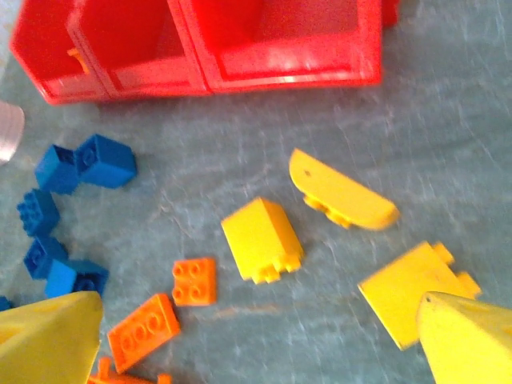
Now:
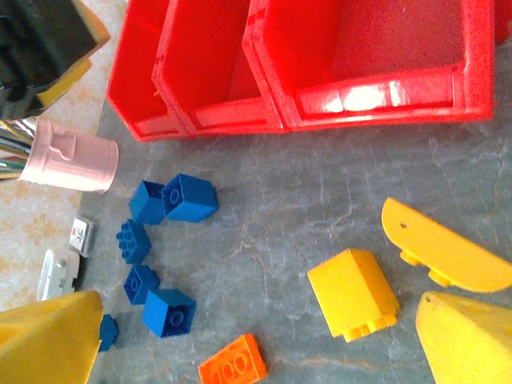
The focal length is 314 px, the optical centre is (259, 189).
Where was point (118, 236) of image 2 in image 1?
[19, 207]
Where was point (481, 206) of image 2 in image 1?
[371, 161]
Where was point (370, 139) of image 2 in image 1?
[286, 106]
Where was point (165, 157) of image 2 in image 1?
[80, 123]
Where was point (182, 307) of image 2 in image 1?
[93, 276]
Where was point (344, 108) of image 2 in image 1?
[262, 69]
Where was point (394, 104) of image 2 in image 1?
[305, 67]
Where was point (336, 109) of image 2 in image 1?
[255, 70]
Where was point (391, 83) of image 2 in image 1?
[303, 47]
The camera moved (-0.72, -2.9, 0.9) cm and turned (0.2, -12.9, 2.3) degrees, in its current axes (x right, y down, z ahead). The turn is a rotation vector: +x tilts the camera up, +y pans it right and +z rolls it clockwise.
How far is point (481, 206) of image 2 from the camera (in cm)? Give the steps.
Same point in image 1: (371, 161)
Lens distortion: small
Corrected for the turn = (371, 161) rotated by (-0.2, 12.9, -2.3) degrees = (458, 152)
Shift in y = 152 - 206 = -54 px
Pixels from centre = 152 - 189 = -37 px
Depth = (focal length * move down - pixels from centre * move ahead) / shift = (314 * (-2.9) - (-37) * 0.9) / (-54) = (-910.6 - (-33.3)) / (-54) = -877.3 / (-54) = 16.2 cm
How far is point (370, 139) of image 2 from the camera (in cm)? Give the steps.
Same point in image 1: (286, 106)
Lens distortion: small
Corrected for the turn = (286, 106) rotated by (-0.2, 12.9, -2.3) degrees = (356, 101)
Shift in y = 101 - 139 = -38 px
Pixels from centre = 101 - 189 = -88 px
Depth = (focal length * move down - pixels from centre * move ahead) / shift = (314 * (-2.9) - (-88) * 0.9) / (-38) = (-910.6 - (-79.2)) / (-38) = -831.4 / (-38) = 21.9 cm
